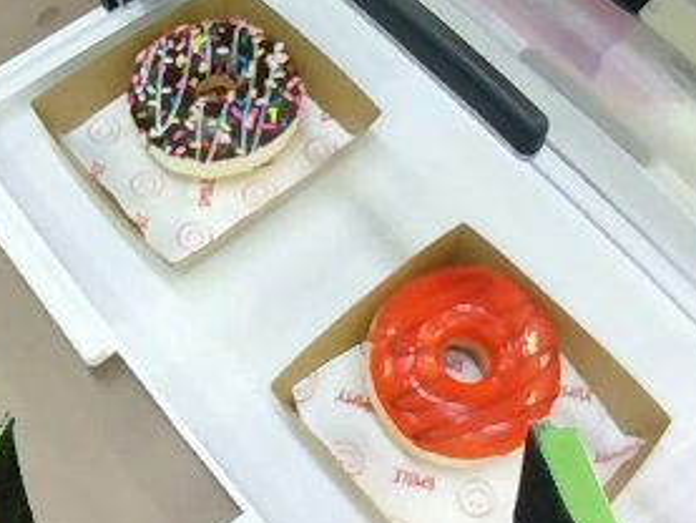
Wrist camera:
1. In the picture, would the sprinkled donut seen at (214, 89) be moved right or left to get to the red donut seen at (478, 313)? Answer in JSON.
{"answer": "right"}
2. Versus the sprinkled donut seen at (214, 89), is the cardboard box seen at (634, 408) further right or further left in the image? Answer in JSON.
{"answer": "right"}
3. Judging by the image, which way, down or up, should the sprinkled donut seen at (214, 89) go to reach the red donut seen at (478, 313)? Answer in JSON.
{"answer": "down"}
4. Does the width of the sprinkled donut seen at (214, 89) fall short of 5.5 cm? Answer in JSON.
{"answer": false}
5. Using the red donut seen at (478, 313) as the origin, is the cardboard box seen at (634, 408) up or down along the image's vertical axis? Answer in JSON.
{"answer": "down"}
